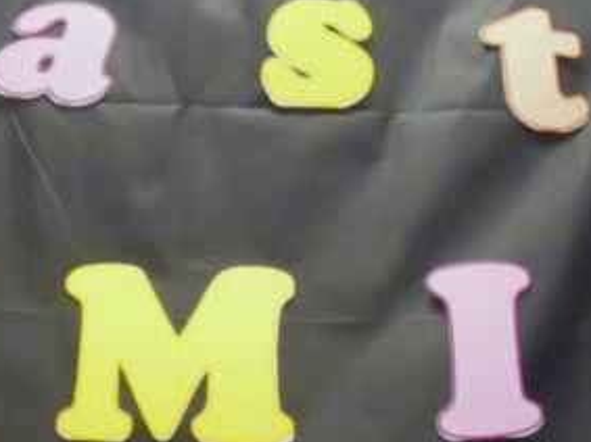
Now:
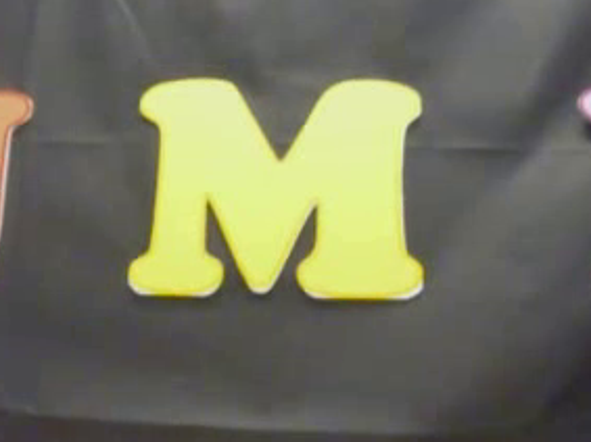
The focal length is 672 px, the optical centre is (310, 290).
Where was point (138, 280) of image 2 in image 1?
[64, 428]
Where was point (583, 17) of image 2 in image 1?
[438, 199]
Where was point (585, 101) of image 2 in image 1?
[432, 279]
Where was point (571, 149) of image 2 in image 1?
[421, 319]
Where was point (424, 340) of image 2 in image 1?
out of view
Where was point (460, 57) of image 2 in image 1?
[329, 242]
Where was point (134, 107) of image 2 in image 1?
[61, 285]
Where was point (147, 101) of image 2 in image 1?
[71, 281]
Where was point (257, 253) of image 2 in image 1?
[159, 409]
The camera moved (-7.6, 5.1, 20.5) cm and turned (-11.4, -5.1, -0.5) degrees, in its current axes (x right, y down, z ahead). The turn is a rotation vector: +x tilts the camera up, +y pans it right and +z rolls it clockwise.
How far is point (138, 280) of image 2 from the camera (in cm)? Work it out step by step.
Match in image 1: (64, 428)
Lens distortion: too large to triangulate
Depth by eye ≈ 84.6 cm
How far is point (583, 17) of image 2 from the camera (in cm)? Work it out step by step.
Match in image 1: (438, 199)
Lens distortion: too large to triangulate
Depth by eye ≈ 81.3 cm
